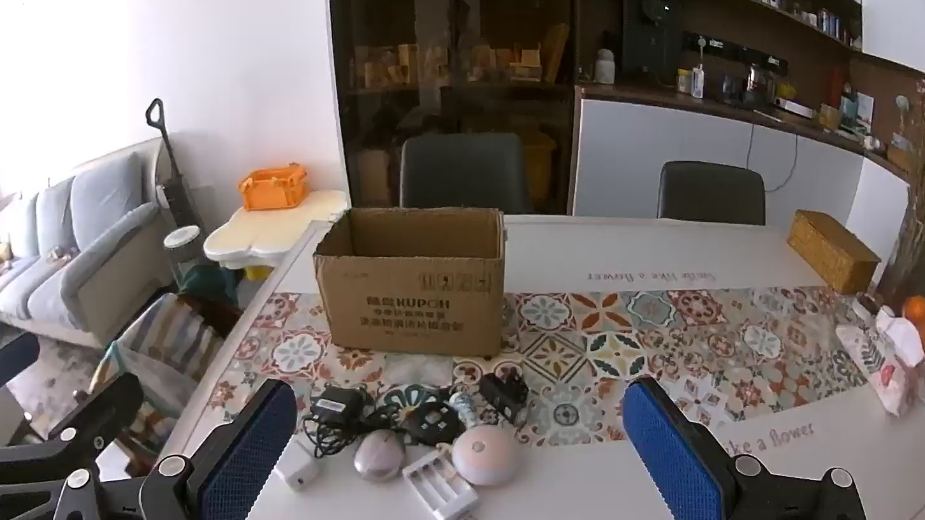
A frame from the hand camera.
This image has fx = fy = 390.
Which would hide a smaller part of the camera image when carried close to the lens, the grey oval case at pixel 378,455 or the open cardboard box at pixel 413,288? the grey oval case
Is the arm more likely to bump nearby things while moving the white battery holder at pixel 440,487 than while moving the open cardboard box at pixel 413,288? no
